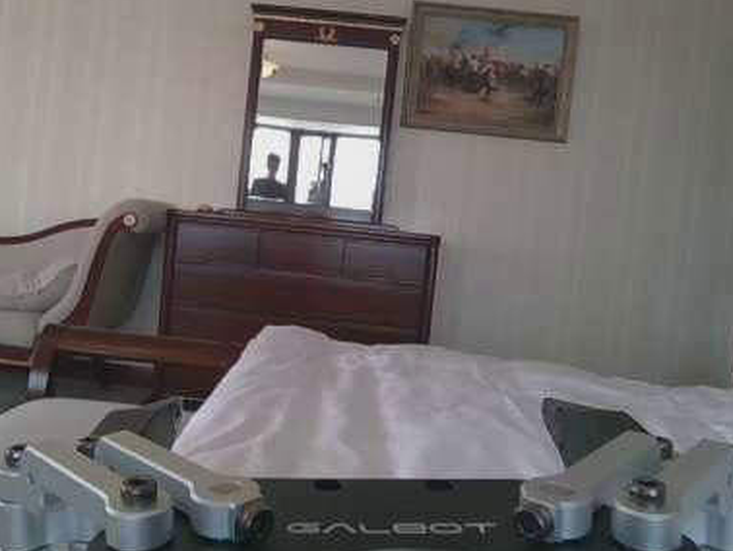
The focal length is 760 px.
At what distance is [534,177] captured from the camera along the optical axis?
12.063ft

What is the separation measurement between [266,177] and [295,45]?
640 mm

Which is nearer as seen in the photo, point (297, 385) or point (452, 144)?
point (297, 385)

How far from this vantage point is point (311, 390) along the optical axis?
1180 mm

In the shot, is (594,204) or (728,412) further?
(594,204)

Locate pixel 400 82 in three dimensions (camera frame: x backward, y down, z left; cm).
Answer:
(-361.1, -92.3, -16.0)

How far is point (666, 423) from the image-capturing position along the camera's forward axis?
1.299m

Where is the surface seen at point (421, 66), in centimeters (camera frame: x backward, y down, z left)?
(-360.9, -99.7, -26.2)

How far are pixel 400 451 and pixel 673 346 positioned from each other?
3166mm

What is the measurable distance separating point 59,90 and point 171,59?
56.2 centimetres

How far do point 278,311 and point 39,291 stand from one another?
95.4cm

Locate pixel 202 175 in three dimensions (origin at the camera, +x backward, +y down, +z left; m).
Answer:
(-3.601, -0.479, 0.787)

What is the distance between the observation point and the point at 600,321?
3.731 metres

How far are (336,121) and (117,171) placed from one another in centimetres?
107.9

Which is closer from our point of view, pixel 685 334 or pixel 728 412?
pixel 728 412

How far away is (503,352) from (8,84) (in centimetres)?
270.7

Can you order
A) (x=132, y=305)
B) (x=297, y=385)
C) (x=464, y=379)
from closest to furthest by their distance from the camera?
(x=297, y=385)
(x=464, y=379)
(x=132, y=305)

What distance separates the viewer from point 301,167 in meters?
3.591

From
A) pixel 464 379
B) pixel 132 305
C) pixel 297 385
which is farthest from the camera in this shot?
pixel 132 305

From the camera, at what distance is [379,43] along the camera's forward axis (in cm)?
356.0

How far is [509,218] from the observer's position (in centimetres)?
368.5

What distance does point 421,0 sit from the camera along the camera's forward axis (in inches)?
141.56

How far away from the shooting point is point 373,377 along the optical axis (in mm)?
1373
